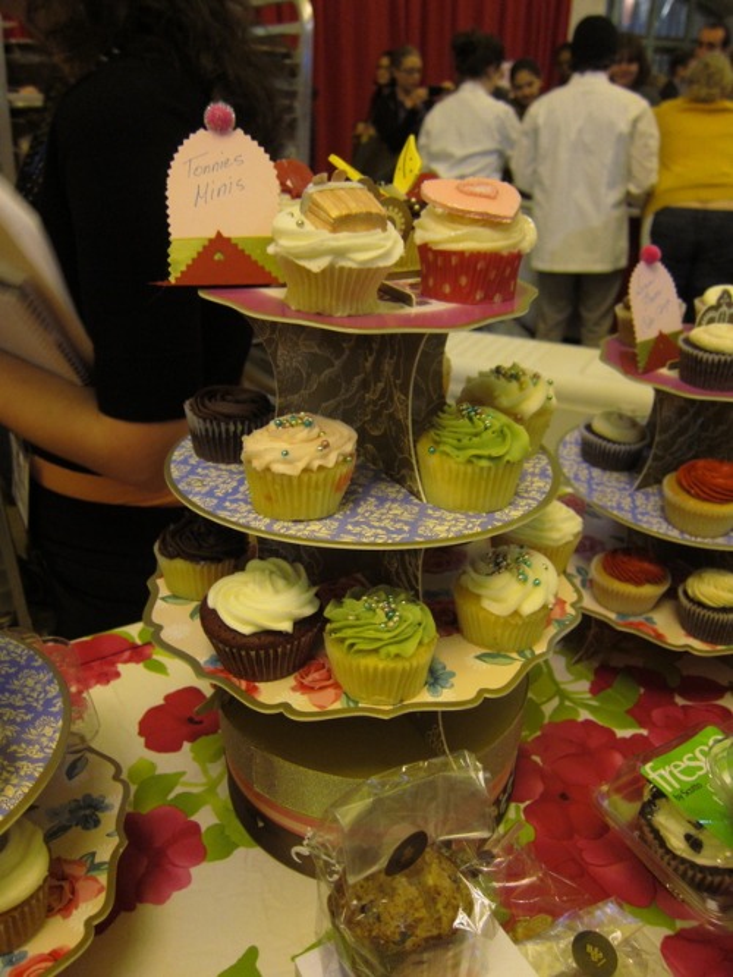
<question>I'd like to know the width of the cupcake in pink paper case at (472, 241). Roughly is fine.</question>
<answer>3 inches.</answer>
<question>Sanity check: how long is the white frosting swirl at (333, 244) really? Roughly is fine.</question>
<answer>3 inches.</answer>
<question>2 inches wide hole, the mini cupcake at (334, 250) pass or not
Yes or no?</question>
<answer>No.</answer>
